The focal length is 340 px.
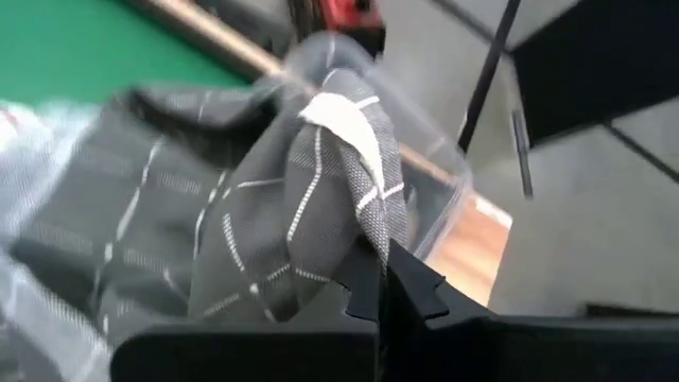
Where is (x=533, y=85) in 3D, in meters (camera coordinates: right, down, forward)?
(0.926, -0.526, 1.664)

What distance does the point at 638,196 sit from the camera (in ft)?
6.609

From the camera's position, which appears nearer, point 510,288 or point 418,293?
point 418,293

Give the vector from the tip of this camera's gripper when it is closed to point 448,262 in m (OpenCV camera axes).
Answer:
(0.127, 0.074, 0.342)

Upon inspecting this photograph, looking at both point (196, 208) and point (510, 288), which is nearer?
point (196, 208)

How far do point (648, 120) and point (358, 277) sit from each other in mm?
2963

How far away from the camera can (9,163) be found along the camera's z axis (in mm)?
230

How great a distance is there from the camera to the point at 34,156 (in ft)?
0.778

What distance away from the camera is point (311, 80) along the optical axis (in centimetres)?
27.7

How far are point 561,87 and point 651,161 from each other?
1.179 m

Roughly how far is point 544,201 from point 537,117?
43.0 cm

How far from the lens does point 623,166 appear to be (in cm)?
202.2

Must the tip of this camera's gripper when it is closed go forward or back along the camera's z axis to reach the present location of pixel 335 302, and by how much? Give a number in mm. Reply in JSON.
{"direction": "back", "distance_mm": 45}

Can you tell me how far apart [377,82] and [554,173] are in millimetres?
1859

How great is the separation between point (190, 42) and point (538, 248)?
1758mm

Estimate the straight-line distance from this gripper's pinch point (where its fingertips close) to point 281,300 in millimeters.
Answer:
35

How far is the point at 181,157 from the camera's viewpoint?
254mm

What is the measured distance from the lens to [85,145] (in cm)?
24.8

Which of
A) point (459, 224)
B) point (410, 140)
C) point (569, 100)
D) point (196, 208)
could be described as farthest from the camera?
point (569, 100)

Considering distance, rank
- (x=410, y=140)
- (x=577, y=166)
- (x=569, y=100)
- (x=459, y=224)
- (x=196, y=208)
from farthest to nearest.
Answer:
(x=577, y=166)
(x=569, y=100)
(x=459, y=224)
(x=410, y=140)
(x=196, y=208)

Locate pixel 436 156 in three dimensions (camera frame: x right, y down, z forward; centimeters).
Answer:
(8.4, -3.3, 31.2)

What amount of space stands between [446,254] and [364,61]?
0.908 ft

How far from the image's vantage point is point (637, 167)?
2068 millimetres

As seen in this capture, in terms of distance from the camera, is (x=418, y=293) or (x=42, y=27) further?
(x=42, y=27)

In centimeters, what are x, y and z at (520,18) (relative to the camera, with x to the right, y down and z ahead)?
(101.3, -100.1, 194.8)

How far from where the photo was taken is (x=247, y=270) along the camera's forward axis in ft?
0.373

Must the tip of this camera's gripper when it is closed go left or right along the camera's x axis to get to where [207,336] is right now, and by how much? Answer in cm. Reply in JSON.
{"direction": "left", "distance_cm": 2.4}
